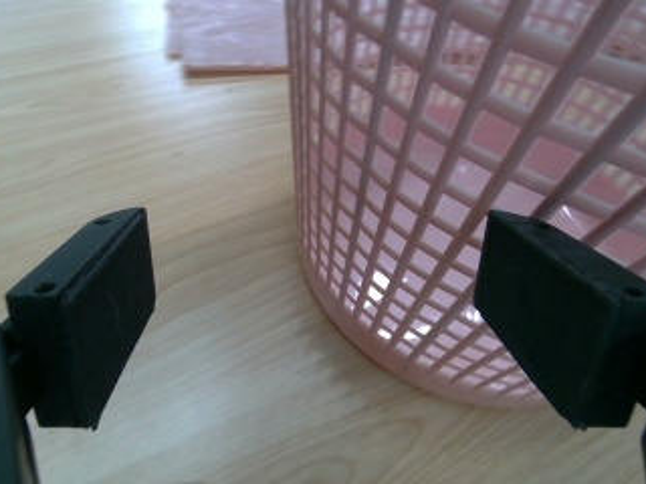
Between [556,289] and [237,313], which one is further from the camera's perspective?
[237,313]

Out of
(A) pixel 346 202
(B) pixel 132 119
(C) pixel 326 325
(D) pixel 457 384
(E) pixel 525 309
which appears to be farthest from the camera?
(B) pixel 132 119

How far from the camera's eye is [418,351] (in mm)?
190

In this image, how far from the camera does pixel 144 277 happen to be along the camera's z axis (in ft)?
0.33

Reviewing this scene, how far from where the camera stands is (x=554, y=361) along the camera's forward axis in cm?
8.4

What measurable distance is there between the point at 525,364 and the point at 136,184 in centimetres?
23.8

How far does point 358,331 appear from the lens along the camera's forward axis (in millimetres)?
209

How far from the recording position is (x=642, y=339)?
73 millimetres

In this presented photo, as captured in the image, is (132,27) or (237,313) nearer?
(237,313)

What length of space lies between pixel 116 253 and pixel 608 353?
0.292 feet

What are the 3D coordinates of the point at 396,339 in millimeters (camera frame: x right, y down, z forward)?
(32, 43, 193)

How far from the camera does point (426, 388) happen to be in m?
0.21

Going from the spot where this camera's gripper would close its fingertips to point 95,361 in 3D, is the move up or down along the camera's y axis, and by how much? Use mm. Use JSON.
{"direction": "down", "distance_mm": 26}

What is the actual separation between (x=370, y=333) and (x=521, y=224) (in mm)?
117

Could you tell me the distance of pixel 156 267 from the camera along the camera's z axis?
0.23m

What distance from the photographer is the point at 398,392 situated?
0.21 m

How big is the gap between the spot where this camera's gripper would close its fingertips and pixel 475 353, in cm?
11.1

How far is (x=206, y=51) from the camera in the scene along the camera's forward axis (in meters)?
0.36

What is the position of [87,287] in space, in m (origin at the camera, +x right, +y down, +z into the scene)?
(-0.041, 0.008, 0.073)

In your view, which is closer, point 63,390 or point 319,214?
point 63,390

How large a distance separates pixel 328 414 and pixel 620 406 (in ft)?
0.45

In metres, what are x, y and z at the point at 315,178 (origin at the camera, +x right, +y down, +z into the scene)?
(-0.003, -0.025, 0.171)

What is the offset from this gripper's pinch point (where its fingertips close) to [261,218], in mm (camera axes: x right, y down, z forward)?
(-33, -9, 151)

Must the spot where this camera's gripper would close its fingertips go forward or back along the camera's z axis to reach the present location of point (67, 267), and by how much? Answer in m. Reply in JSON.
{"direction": "back", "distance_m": 0.034}

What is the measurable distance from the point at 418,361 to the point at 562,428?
0.250 feet

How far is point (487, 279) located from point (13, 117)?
321 millimetres

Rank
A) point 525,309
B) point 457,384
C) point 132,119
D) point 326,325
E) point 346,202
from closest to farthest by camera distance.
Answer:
point 525,309, point 346,202, point 457,384, point 326,325, point 132,119
